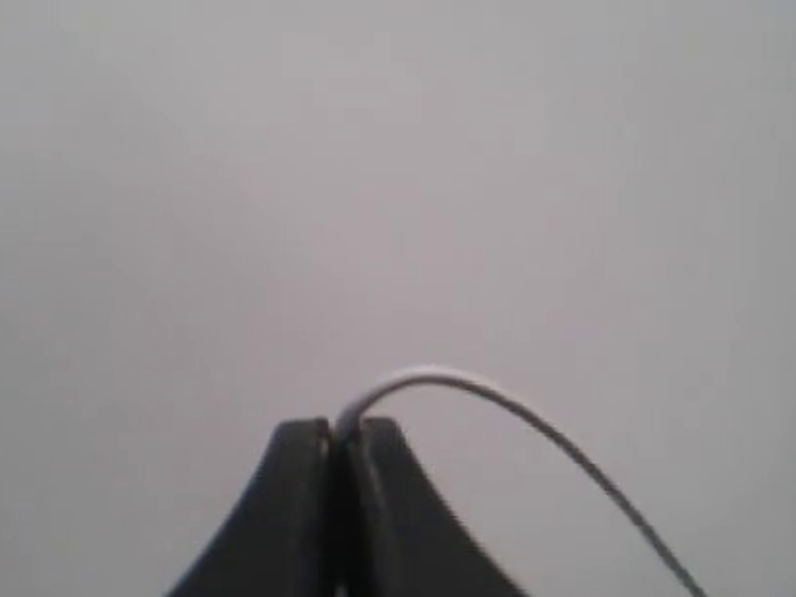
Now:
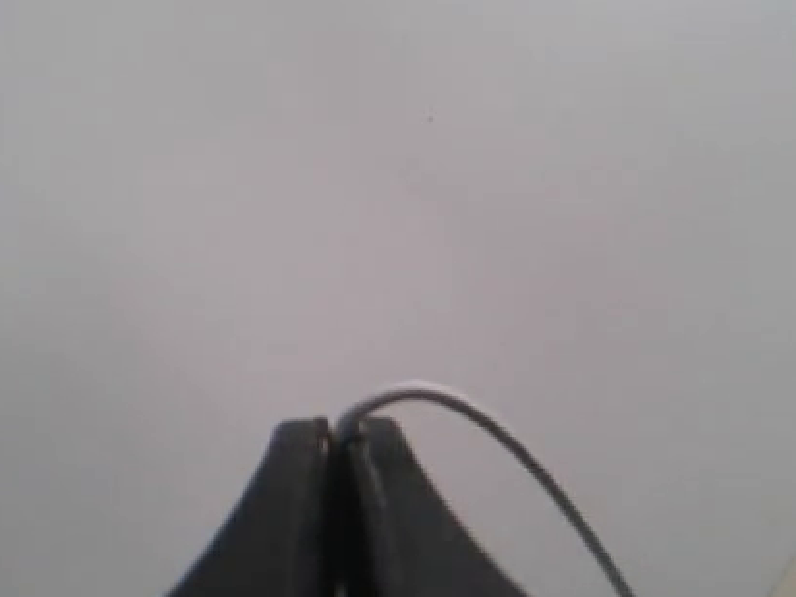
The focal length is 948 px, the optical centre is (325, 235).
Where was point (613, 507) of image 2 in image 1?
[734, 371]
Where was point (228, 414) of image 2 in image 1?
[297, 275]
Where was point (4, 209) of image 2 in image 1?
[18, 30]
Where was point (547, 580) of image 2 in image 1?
[658, 453]
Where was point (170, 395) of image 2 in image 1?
[229, 253]
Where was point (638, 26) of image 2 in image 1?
out of view
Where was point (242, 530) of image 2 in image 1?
on the gripper
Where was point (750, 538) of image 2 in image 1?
out of view
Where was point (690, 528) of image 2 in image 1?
out of view
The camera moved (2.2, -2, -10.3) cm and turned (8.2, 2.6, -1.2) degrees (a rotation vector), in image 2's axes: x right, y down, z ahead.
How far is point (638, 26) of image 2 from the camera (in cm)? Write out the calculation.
Same point in image 1: out of view, so can't triangulate
Depth by eye ≈ 75.3 cm
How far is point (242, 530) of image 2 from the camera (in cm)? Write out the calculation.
Same point in image 1: it moves with the camera, so can't triangulate
Depth by eye ≈ 8.9 cm
